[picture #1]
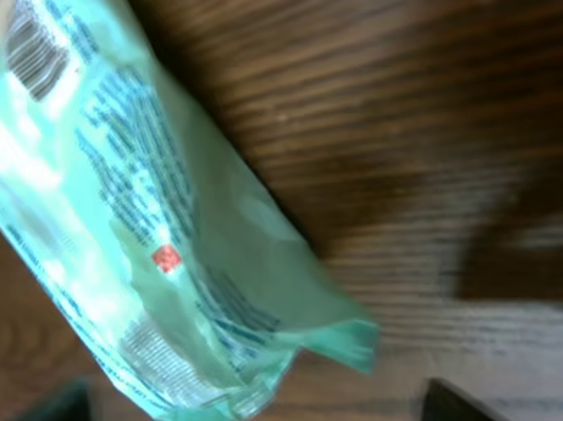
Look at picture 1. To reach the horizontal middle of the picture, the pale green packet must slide right.
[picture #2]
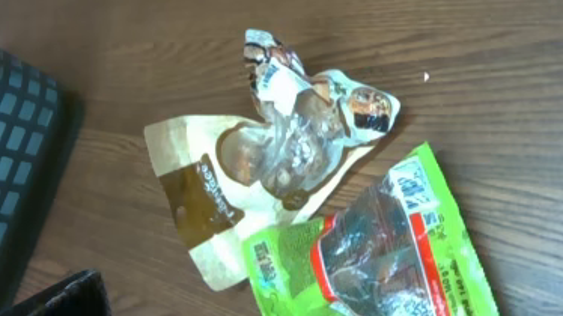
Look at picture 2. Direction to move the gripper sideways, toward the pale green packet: right.
